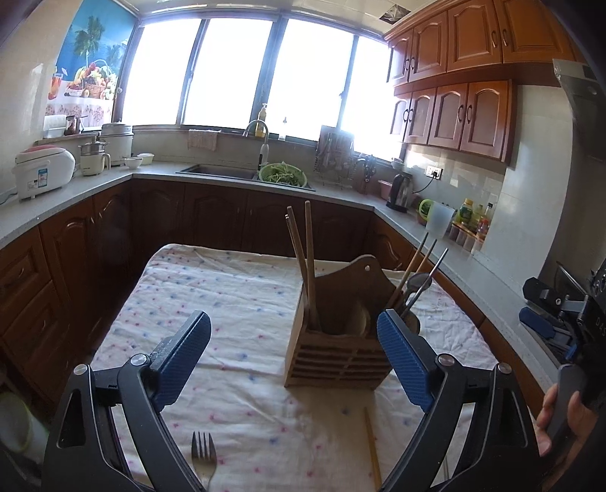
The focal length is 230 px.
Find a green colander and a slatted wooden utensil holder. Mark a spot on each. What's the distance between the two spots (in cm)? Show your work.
Green colander: pixel (283, 175), depth ≈ 142.1 cm
Slatted wooden utensil holder: pixel (341, 352), depth ≈ 24.7 cm
Difference in the image plane ≈ 58.8 cm
Depth difference = 142.1 - 24.7 = 117.4 cm
Total distance = sqrt(difference in the image plane^2 + depth difference^2) = sqrt(58.8^2 + 117.4^2) = 131.3 cm
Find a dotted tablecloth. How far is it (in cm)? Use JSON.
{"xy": [235, 295], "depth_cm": 43.6}
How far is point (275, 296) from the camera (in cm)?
45.9
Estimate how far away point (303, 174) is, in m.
1.463
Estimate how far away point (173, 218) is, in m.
1.204
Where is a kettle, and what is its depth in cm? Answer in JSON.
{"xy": [400, 191], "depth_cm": 129.6}
